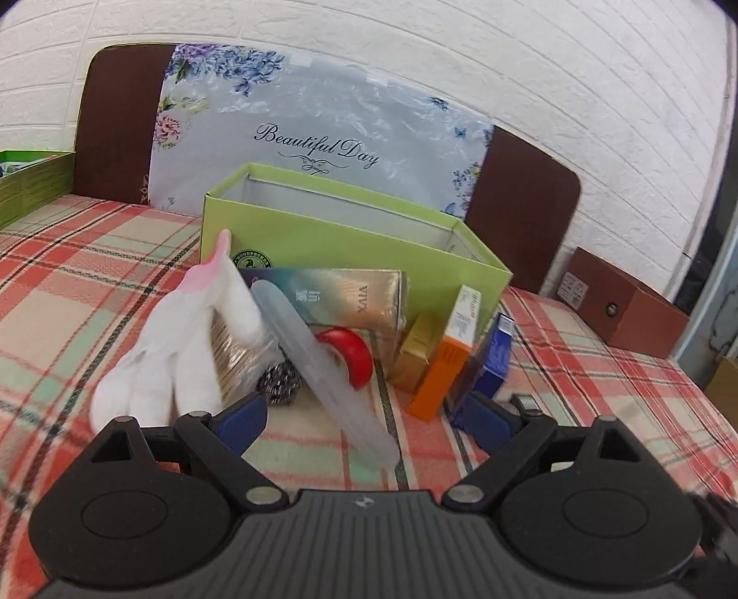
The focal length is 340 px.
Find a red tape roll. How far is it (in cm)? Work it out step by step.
Position in the image: (352, 352)
Edge pixels: (331, 328), (370, 378)
Span in pixels = sqrt((370 - 331)^2 + (378 - 328)^2) = 63 px
True span: about 4.1 cm
Distance = focal length * true span / span in pixels = 340 * 4.1 / 63 = 22.1 cm
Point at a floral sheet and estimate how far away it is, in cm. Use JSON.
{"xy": [313, 124], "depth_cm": 40.9}
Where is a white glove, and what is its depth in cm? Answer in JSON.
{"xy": [170, 349], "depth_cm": 16.9}
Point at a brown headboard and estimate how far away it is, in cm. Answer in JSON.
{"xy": [521, 216], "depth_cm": 51.0}
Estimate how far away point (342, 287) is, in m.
0.220
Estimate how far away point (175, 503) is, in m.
0.051
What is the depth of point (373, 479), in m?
0.177
